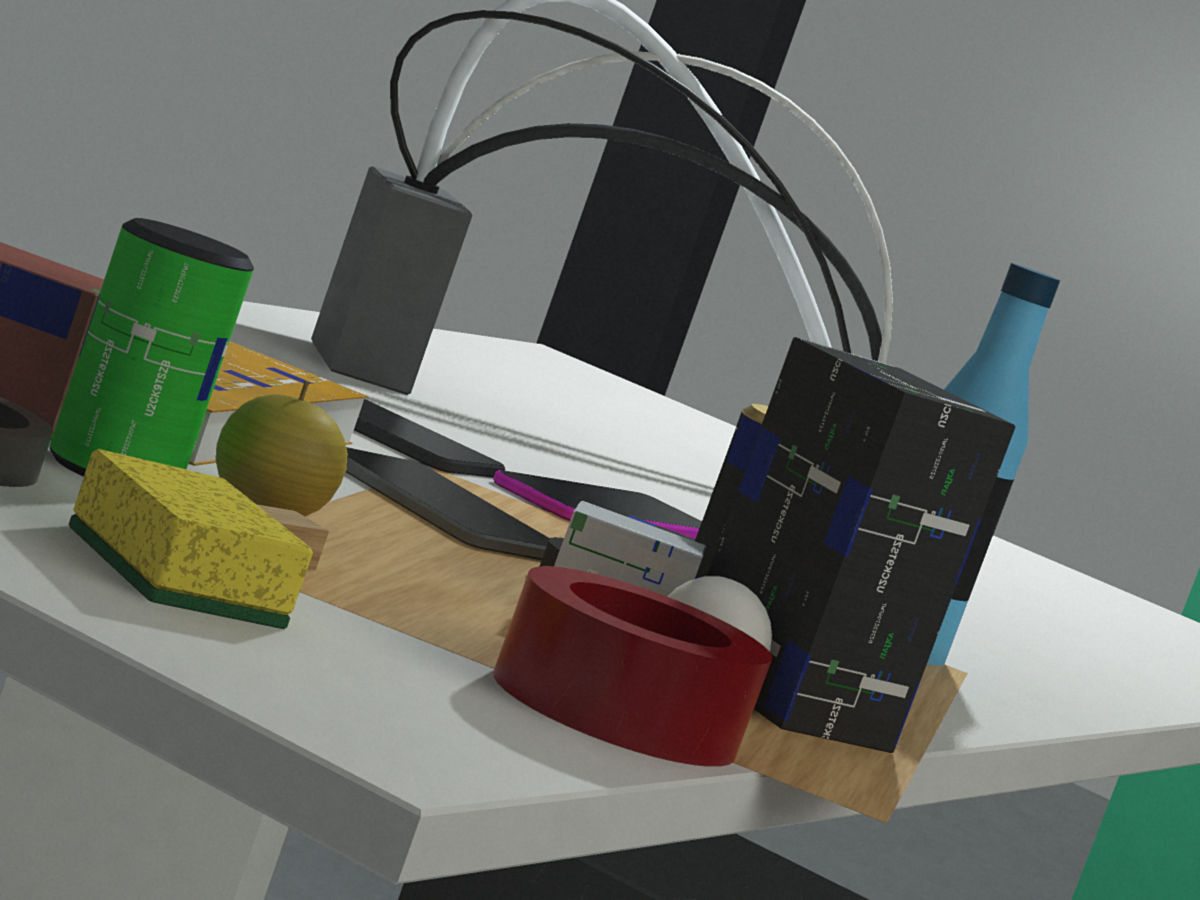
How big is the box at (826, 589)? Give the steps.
Actual size ≈ 18.6 cm
Edge pixels: (776, 724), (908, 372)
Size in the image = √((908 − 776)² + (724 − 372)²) = 376 px
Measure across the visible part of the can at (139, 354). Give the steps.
Actual size ≈ 6.5 cm
Edge pixels: (85, 336), (216, 380)
Size in the image = √((216 − 85)² + (380 − 336)²) = 138 px
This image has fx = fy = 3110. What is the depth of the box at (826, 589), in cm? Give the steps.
Depth = focal length × actual size / size in the image = 3110 × 18.6 / 376 = 153.8 cm
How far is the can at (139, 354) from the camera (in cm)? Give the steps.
Depth = focal length × actual size / size in the image = 3110 × 6.5 / 138 = 146.5 cm
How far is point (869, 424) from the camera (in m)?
1.464
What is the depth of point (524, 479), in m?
1.872
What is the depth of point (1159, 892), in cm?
366.0
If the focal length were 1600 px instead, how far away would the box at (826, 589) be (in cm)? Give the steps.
Depth = focal length × actual size / size in the image = 1600 × 18.6 / 376 = 79.1 cm
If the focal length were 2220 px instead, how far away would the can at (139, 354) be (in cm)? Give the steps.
Depth = focal length × actual size / size in the image = 2220 × 6.5 / 138 = 104.6 cm
